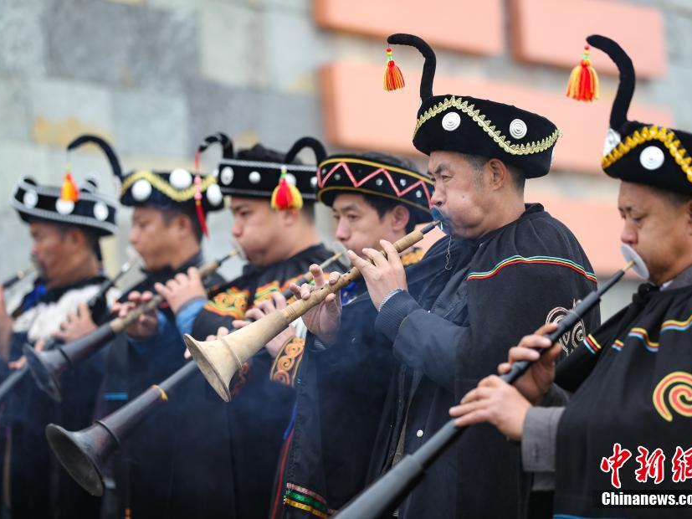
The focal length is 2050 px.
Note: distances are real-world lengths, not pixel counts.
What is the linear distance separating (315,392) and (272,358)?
1.35 metres

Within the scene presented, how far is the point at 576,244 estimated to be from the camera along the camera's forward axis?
7.03 meters

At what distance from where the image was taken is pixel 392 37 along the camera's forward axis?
7.65 metres

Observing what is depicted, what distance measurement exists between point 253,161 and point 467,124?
3726mm

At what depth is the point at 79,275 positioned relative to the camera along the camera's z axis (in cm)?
1321

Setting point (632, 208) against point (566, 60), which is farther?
point (566, 60)

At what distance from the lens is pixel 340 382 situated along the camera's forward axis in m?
8.06

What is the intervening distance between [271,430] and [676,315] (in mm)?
4379

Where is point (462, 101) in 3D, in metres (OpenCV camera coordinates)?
(0.40, -0.54, 7.07)

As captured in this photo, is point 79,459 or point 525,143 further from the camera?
point 79,459

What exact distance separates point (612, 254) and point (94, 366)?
6.85 metres

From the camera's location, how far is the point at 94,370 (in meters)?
11.9

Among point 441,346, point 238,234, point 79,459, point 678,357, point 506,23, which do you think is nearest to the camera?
point 678,357

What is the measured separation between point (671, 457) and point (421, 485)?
1476 mm

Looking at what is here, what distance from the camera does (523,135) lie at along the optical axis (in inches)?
277

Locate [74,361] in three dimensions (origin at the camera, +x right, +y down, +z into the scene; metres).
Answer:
(-1.40, 0.52, 10.58)

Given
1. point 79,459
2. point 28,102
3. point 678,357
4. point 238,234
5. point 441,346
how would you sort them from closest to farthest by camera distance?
1. point 678,357
2. point 441,346
3. point 79,459
4. point 238,234
5. point 28,102

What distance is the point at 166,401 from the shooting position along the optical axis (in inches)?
364

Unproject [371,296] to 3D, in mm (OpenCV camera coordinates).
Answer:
(89, 128, 7031)

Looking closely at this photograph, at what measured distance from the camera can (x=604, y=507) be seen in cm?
541

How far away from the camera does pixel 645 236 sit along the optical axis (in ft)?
19.2

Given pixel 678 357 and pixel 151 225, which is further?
pixel 151 225

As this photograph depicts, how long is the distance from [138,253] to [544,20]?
24.6 feet
